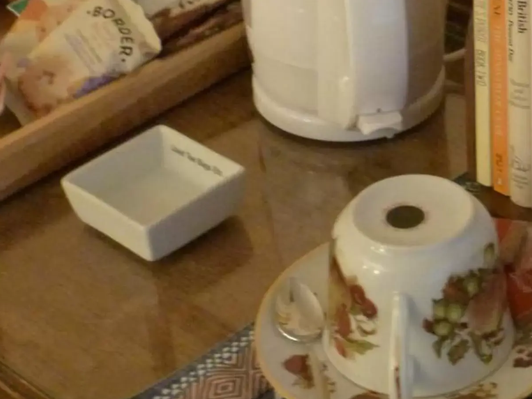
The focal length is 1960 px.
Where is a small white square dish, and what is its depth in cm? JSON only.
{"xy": [155, 191], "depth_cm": 102.3}
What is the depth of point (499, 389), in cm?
87.8
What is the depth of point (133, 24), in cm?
108.7
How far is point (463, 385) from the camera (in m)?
0.877
